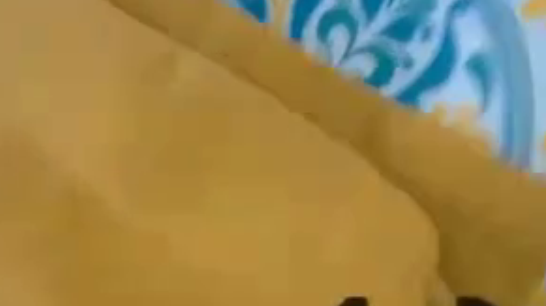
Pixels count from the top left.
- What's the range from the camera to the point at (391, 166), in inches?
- about 5.9 in
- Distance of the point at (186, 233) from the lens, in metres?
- about 0.178 m
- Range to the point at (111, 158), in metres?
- about 0.195 m
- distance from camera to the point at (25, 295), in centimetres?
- about 20.2 cm
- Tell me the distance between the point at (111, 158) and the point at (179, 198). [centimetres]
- about 2.9 cm
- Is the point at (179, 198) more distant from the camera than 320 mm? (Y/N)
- N
